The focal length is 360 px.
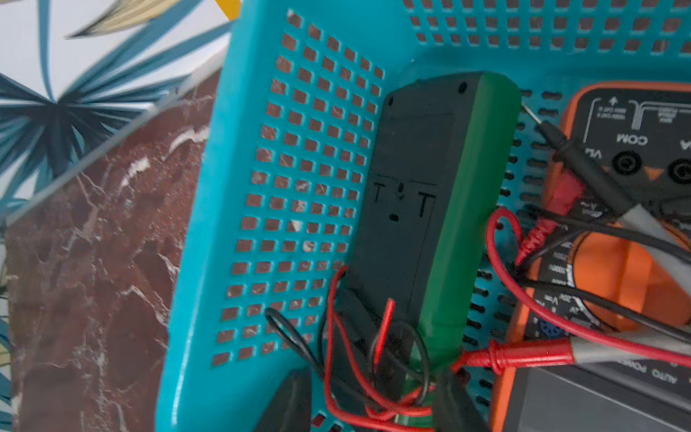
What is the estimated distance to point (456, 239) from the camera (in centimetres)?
14.8

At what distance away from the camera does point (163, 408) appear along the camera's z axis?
6.97 inches

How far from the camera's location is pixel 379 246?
0.620 feet

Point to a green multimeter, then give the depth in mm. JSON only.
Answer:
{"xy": [462, 179], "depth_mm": 147}

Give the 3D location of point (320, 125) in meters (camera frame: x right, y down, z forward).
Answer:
(-0.013, -0.047, 0.197)

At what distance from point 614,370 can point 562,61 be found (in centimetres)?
13.7

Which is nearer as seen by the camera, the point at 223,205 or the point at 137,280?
the point at 223,205

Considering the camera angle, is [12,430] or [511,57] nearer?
[511,57]

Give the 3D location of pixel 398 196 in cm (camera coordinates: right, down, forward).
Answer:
(2.8, -1.0, 18.1)

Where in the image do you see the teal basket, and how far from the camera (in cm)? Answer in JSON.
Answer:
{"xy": [198, 254], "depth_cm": 17.0}

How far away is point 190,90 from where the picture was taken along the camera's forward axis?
0.342m

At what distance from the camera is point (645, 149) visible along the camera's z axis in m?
0.136

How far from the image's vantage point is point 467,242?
151 mm

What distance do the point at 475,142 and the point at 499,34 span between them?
0.071 m

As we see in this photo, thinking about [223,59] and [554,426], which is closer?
[554,426]

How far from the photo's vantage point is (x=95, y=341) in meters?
0.397

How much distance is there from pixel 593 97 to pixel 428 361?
13.1 cm

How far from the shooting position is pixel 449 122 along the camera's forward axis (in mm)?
156

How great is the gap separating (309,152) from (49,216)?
0.430 metres
